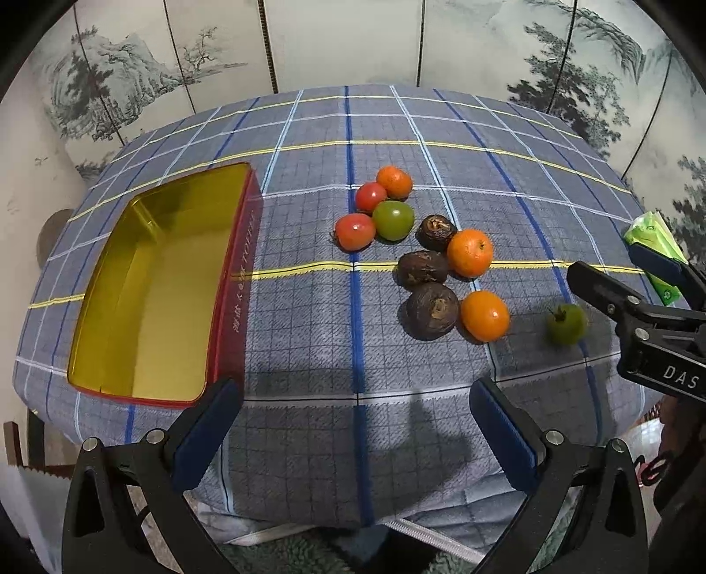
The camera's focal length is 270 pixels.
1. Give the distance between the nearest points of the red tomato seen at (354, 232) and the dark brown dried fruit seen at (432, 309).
~0.065m
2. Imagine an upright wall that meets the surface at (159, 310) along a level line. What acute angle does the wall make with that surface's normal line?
~0°
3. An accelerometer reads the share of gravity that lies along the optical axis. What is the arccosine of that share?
~31°
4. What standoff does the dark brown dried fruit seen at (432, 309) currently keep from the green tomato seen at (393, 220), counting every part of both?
~0.062m
